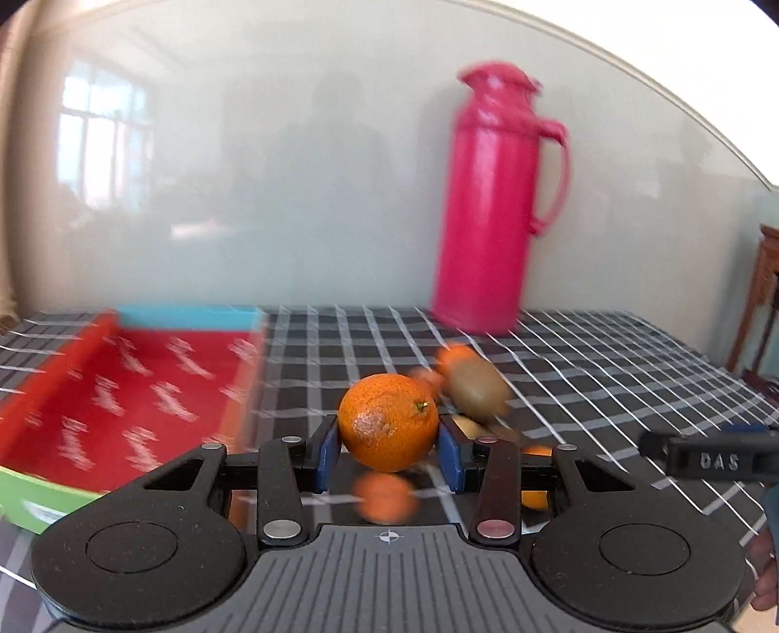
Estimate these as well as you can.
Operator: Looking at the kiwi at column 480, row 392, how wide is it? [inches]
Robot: 1.8 inches
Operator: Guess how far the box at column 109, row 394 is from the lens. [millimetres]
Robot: 251 millimetres
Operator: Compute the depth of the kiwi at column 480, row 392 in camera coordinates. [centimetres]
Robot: 27.8 centimetres
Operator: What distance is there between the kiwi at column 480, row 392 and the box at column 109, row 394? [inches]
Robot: 12.7 inches
